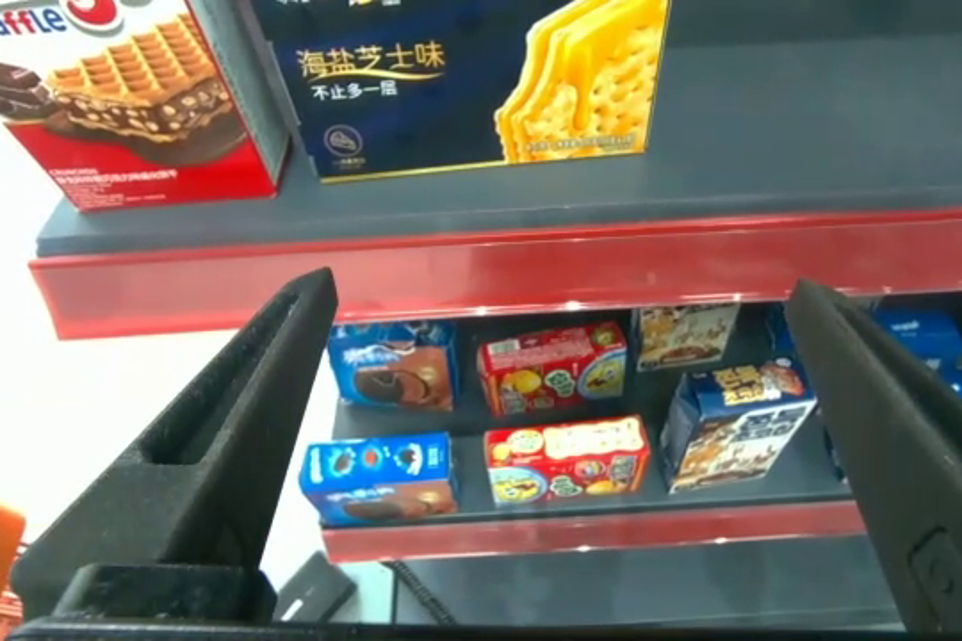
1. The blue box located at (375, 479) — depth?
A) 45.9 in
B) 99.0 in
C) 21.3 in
C
